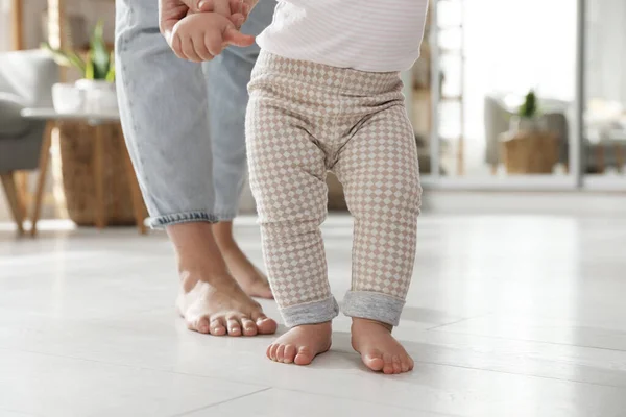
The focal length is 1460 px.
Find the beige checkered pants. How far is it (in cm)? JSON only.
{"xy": [365, 169], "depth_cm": 201.0}
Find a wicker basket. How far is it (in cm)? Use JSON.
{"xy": [86, 177], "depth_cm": 468.3}
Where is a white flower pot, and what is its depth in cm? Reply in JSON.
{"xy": [98, 96], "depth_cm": 428.9}
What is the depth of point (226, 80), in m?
2.575
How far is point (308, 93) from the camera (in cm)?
203.5
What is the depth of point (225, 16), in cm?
196.4
